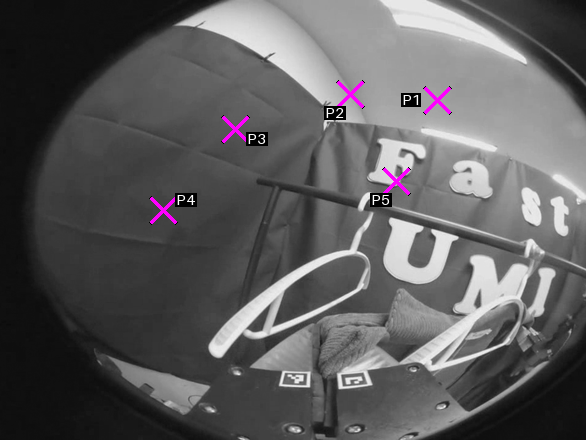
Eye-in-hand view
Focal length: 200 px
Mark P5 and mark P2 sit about 82.9 inches from each other.
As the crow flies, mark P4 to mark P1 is 115.5 inches.
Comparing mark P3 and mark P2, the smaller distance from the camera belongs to mark P3.
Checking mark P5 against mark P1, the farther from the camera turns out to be mark P1.
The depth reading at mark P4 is 22.7 inches.
